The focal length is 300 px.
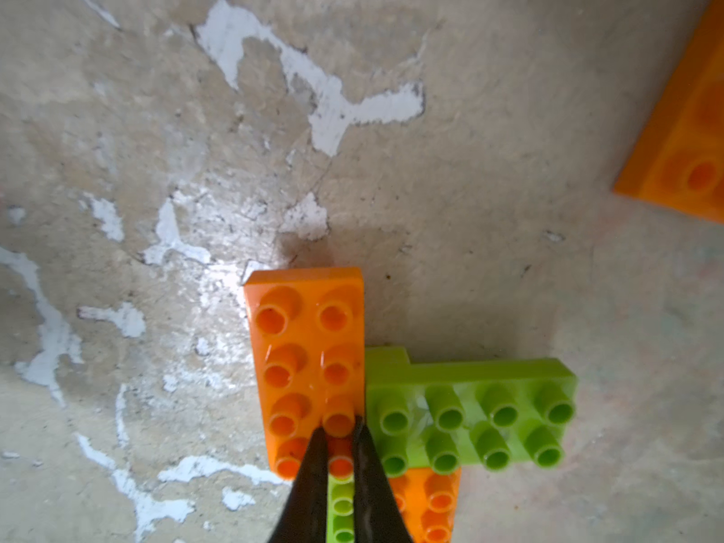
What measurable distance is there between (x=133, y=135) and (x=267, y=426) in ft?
0.291

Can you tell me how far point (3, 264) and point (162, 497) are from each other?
0.112 meters

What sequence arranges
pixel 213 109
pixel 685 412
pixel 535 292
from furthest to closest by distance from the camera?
pixel 685 412 > pixel 535 292 > pixel 213 109

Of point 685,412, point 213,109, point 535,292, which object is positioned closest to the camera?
point 213,109

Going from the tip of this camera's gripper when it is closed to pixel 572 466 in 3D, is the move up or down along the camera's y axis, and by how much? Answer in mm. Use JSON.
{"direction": "down", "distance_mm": 28}

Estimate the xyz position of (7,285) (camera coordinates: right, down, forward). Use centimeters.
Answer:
(-12.3, 0.5, 9.6)

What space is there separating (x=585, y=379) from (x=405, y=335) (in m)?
0.072

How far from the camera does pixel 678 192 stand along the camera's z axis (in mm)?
89

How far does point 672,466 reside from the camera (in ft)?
0.469

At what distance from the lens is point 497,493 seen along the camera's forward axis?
14.4 cm

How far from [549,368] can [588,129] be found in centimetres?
6.6

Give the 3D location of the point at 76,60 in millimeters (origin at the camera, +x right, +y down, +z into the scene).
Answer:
(-77, -53, 76)

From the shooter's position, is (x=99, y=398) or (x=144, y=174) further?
(x=99, y=398)

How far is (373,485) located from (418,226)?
0.220 feet

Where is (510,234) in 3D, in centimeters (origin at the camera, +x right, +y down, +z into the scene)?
(4.7, -1.1, 10.2)

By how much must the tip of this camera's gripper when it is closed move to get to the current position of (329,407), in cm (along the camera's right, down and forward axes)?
(-0.2, -1.3, -0.6)

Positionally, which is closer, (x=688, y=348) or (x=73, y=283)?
(x=73, y=283)

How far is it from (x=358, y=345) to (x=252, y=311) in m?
0.031

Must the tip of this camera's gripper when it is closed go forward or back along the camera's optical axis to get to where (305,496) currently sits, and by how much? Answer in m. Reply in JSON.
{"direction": "back", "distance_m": 0.028}

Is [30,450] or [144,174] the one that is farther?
[30,450]

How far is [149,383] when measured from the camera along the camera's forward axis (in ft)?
0.371

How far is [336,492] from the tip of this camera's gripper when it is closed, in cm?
1.9

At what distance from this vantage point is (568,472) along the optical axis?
0.141 m

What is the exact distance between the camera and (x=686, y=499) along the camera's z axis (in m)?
0.151

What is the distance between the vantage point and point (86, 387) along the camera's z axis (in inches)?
4.40

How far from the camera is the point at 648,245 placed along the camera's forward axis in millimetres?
106

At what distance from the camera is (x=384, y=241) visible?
0.100m
